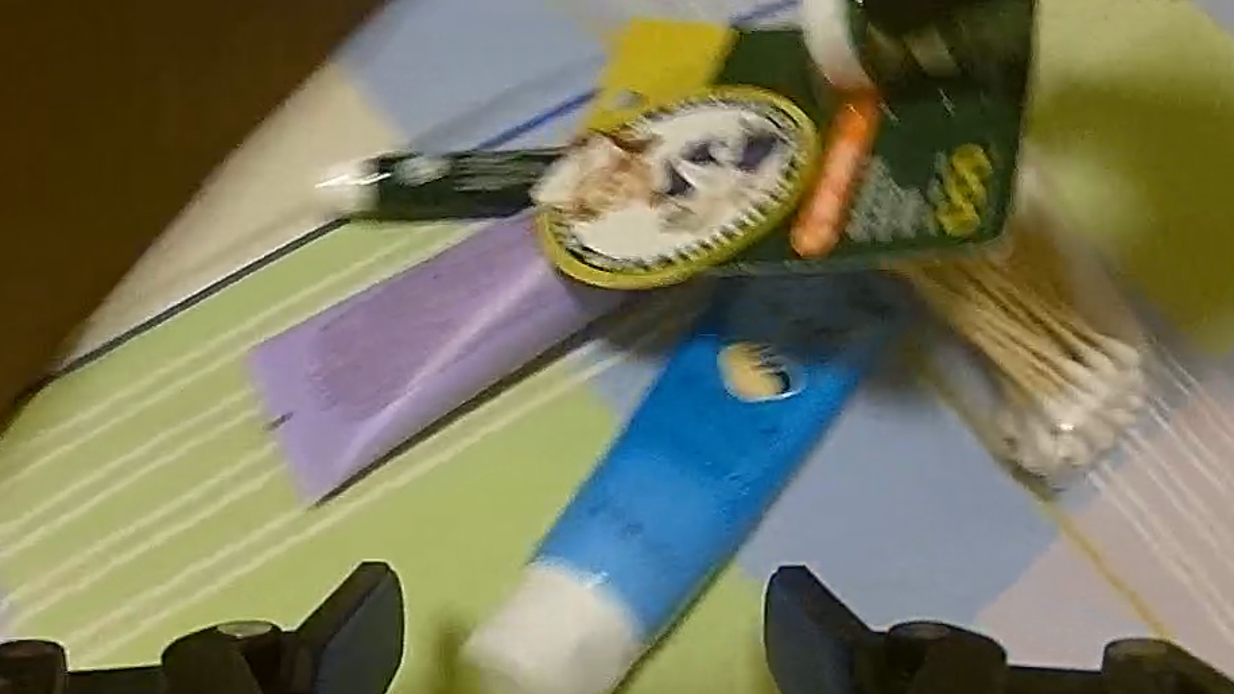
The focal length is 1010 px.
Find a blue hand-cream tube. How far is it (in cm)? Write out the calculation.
Position in the image: (747, 396)
Edges: (624, 429), (753, 526)
Size in the image = √((753 − 624)² + (526 − 429)²) = 161 px
True size ≈ 3.1 cm
Depth = focal length × true size ÷ size in the image = 1010 × 3.1 ÷ 161 = 19.4 cm
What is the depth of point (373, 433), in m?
0.209
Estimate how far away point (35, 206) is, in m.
0.194
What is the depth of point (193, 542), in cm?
20.2
